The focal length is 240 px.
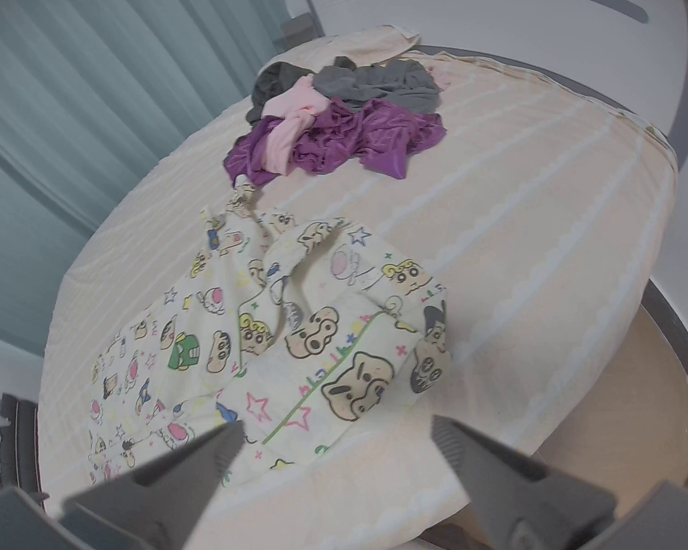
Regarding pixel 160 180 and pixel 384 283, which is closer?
pixel 384 283

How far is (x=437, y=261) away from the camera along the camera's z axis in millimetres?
229

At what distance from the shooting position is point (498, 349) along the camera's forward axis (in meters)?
0.170

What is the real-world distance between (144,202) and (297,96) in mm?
678

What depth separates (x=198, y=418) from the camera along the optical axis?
0.193 metres

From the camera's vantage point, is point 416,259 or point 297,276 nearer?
point 416,259

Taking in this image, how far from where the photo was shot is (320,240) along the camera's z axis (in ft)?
0.830

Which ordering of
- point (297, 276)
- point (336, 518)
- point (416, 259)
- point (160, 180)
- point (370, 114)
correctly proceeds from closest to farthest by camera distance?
point (336, 518) < point (416, 259) < point (297, 276) < point (370, 114) < point (160, 180)

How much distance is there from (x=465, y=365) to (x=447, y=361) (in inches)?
0.82

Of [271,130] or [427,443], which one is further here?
[271,130]

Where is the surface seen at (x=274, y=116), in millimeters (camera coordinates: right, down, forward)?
(-120, -287, 373)

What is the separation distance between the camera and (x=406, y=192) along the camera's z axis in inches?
11.52

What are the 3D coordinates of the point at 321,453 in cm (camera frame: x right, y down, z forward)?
(-1.7, 14.3, 15.7)

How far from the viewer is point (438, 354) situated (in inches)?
6.66

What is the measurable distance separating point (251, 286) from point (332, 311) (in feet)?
0.360

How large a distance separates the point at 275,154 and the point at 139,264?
0.399 meters

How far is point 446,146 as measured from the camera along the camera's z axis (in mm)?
324

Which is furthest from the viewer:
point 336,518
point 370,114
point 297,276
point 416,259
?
point 370,114

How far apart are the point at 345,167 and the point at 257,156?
0.149 m

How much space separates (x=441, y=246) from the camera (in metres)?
0.236

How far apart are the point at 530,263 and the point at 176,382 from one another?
0.412 metres

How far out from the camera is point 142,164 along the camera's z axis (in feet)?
3.496

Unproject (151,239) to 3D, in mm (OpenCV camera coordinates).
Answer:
(-468, -100, 472)
